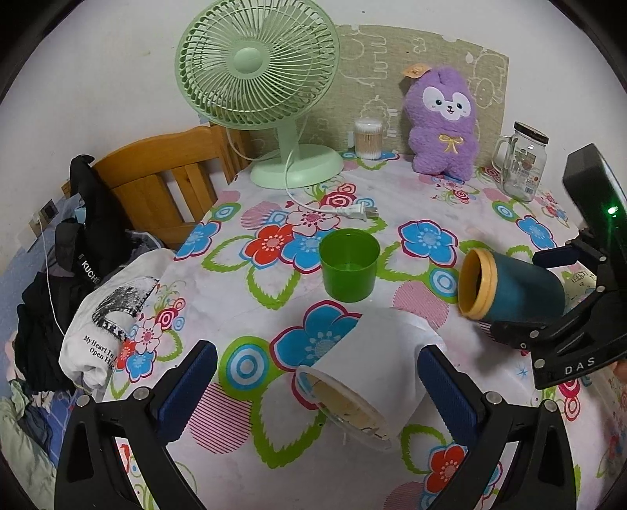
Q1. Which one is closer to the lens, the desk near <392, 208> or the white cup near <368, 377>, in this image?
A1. The white cup.

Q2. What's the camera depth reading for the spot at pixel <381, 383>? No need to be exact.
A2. 0.11m.

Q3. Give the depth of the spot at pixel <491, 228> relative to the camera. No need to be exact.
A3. 0.27m.

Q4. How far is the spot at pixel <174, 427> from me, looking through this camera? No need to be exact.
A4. 0.06m.

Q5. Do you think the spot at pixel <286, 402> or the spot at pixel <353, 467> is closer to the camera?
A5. The spot at pixel <353, 467>.

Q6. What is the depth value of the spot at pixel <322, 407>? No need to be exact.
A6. 0.16m.

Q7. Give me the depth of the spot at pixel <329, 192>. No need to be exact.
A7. 0.35m.

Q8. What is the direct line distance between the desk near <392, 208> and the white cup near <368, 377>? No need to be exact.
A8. 0.26m.

